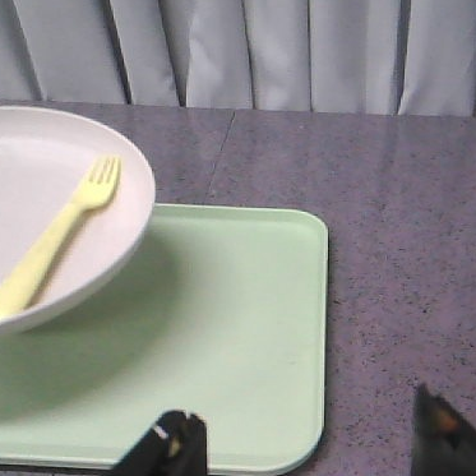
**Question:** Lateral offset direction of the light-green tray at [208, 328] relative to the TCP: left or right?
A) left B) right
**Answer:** A

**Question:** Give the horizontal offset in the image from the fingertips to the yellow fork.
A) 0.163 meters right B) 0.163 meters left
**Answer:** B

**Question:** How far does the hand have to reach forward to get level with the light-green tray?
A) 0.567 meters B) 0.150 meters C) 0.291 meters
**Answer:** C

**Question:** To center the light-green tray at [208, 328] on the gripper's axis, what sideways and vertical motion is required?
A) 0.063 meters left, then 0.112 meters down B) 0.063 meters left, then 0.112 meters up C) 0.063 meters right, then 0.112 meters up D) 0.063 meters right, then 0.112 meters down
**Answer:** A

